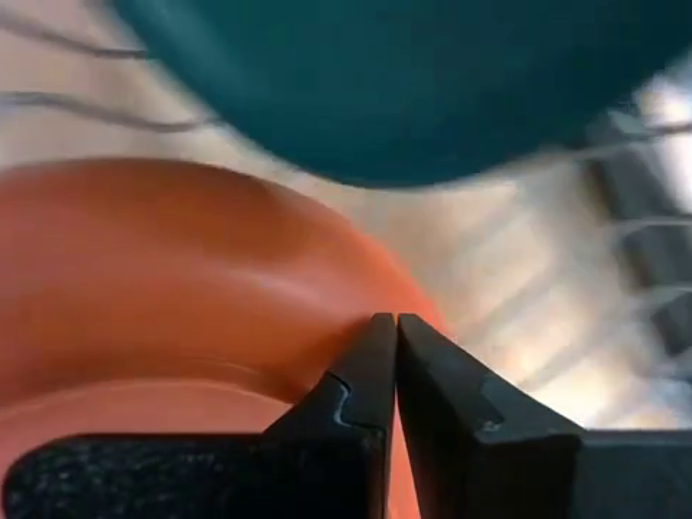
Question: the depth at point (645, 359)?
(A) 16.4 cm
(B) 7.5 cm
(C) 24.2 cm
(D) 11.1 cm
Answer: A

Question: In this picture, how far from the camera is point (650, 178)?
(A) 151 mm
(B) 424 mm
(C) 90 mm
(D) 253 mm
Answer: A

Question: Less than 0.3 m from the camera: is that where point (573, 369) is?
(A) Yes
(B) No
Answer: A

